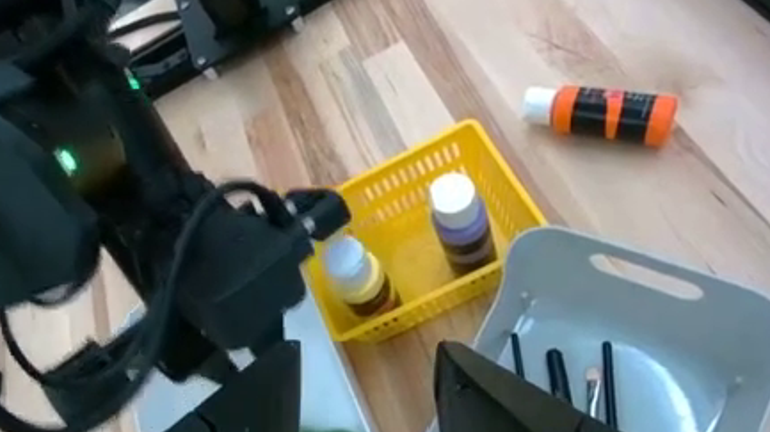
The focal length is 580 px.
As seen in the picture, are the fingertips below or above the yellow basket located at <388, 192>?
below

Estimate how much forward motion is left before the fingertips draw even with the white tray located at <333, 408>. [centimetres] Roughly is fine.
roughly 26 centimetres

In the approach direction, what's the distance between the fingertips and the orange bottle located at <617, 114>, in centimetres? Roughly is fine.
roughly 32 centimetres

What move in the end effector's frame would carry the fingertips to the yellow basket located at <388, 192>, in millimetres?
44 millimetres to the right, 46 millimetres down, 335 millimetres forward

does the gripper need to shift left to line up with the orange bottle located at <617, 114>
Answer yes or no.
no

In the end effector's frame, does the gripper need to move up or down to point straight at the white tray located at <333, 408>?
down

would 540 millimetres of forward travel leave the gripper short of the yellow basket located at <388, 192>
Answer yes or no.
no

